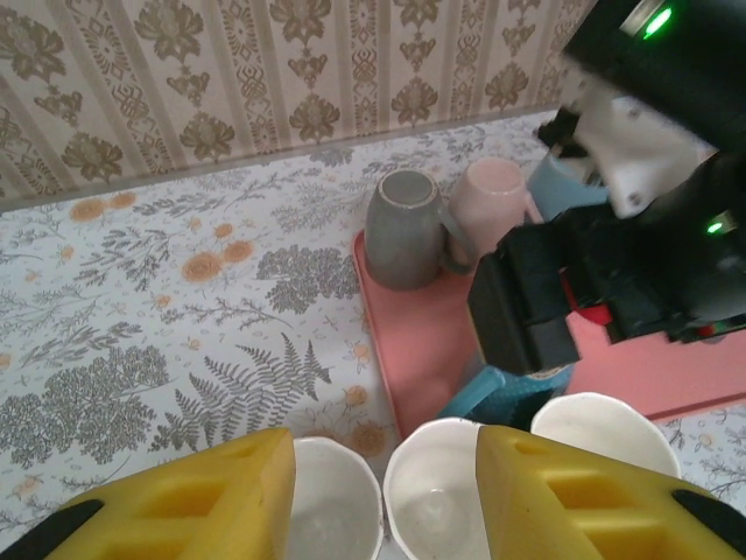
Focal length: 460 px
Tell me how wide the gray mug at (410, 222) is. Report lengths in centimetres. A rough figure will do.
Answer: 8 centimetres wide.
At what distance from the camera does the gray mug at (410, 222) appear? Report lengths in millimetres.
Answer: Close to 393 millimetres.
